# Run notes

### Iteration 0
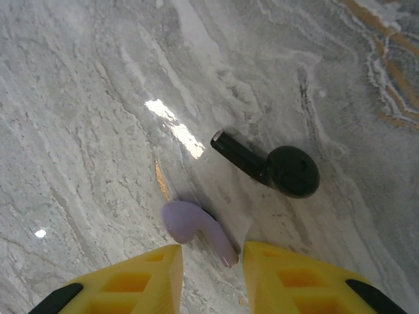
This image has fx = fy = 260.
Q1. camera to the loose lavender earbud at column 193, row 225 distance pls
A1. I'd estimate 9.1 cm.

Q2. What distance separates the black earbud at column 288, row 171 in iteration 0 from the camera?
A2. Roughly 6.8 cm from the viewpoint.


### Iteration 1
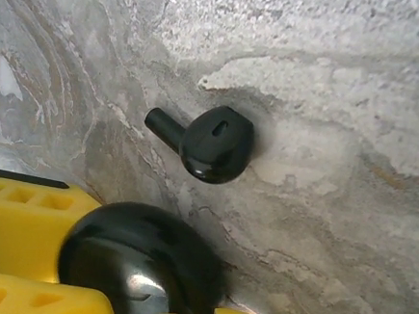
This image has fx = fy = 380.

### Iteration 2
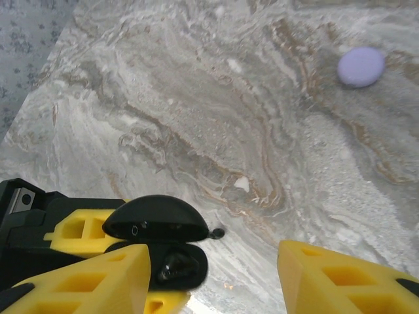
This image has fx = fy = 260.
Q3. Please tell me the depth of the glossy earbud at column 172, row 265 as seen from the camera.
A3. Roughly 11.2 cm from the viewpoint.

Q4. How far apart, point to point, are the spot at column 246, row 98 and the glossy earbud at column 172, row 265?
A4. About 29.2 cm apart.

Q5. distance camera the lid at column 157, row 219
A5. The camera is 10.8 cm from the lid at column 157, row 219.

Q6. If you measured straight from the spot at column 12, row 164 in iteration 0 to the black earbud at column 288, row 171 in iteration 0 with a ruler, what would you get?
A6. Around 12.5 cm, point to point.

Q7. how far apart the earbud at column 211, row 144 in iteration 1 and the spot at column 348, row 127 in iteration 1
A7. Straight line: 2.6 cm.

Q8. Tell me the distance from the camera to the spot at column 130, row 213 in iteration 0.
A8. The spot at column 130, row 213 in iteration 0 sits about 10.6 cm away.

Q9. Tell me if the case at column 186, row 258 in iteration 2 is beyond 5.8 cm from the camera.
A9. yes

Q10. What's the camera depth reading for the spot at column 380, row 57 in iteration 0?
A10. It's 6.2 cm away.

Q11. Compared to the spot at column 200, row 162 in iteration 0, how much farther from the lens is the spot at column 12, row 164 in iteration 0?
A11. By about 3.2 cm.

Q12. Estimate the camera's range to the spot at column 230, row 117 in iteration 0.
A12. Close to 7.9 cm.

